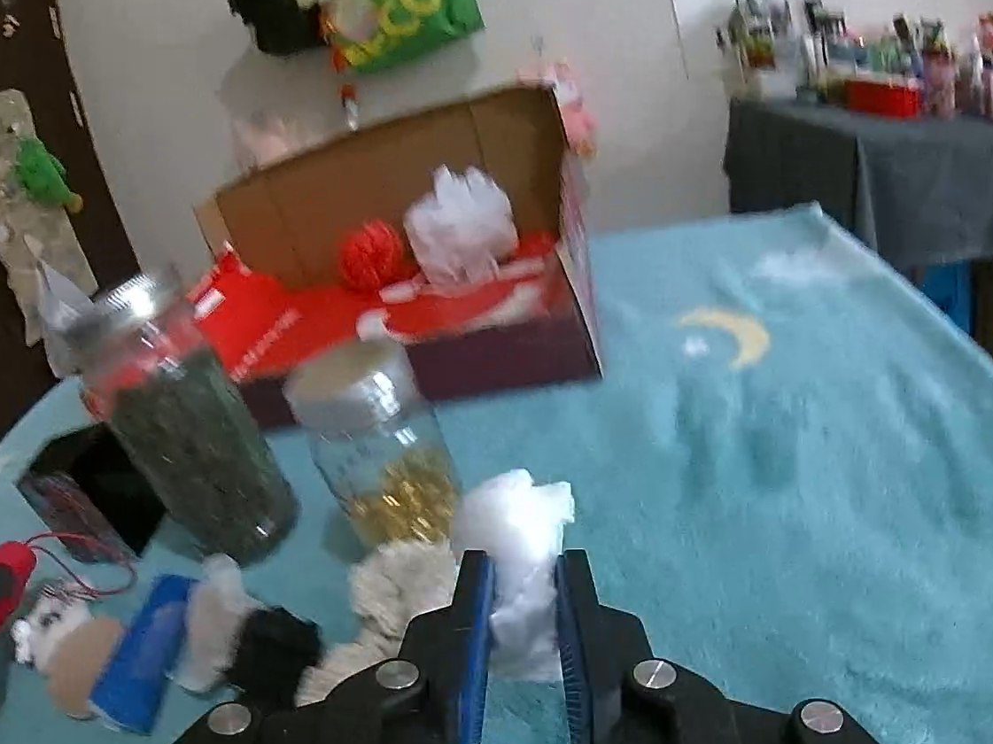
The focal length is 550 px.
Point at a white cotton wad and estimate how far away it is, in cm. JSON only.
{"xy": [512, 521], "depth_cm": 12.6}
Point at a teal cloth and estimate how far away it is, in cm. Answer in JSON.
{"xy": [857, 521], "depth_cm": 16.0}
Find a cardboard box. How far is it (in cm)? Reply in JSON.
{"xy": [522, 329], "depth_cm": 24.5}
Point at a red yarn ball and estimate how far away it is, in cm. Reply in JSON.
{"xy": [374, 253], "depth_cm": 43.8}
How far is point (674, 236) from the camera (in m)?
0.420
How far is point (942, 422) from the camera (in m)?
0.182
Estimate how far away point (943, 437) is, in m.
0.176
